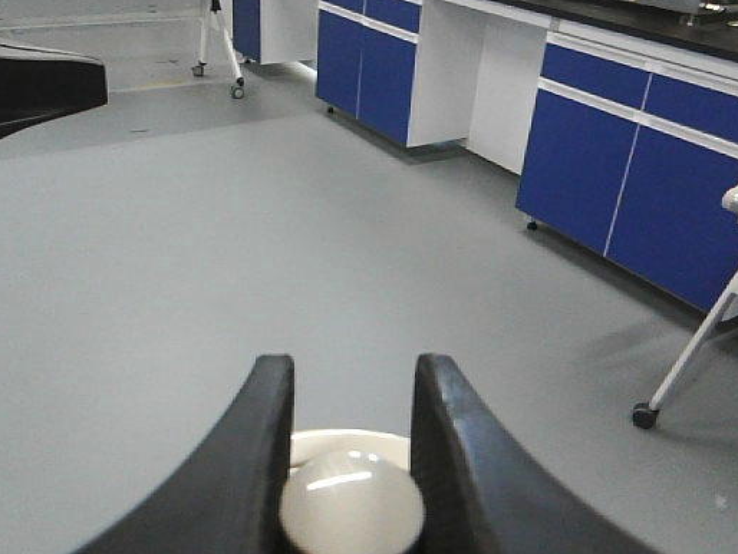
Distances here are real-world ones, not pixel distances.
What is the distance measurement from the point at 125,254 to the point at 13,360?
54.9 cm

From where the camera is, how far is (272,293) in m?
2.030

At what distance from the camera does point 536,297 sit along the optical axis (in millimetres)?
2120

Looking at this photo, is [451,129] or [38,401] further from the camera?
[451,129]

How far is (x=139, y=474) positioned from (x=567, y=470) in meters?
0.874

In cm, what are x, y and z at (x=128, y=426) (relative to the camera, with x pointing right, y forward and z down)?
(-51.6, 153.2, 32.1)

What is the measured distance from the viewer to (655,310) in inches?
82.95

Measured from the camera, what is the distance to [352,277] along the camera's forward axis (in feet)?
7.029

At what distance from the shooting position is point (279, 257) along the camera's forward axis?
2.212 meters

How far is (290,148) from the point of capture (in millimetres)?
3060

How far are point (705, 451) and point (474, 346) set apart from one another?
1.874 feet

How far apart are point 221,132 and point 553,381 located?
1996mm

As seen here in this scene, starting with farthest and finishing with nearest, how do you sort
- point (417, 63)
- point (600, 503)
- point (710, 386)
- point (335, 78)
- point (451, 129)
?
point (335, 78) > point (451, 129) > point (417, 63) > point (710, 386) > point (600, 503)

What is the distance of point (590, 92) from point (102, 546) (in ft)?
7.209

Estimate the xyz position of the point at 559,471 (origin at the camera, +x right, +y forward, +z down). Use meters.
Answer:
(0.395, 1.520, 0.404)

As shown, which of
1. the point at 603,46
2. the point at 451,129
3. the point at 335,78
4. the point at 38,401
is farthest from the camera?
the point at 335,78

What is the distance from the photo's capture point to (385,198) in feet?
8.759

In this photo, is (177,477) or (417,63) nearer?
(177,477)

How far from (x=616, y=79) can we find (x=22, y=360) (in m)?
1.732

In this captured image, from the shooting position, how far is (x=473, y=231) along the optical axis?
2.474m

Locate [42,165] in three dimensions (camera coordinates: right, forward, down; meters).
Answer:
(-1.269, 2.711, -0.433)

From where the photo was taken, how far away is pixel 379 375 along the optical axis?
174.5cm

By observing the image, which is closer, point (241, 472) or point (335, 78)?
point (241, 472)
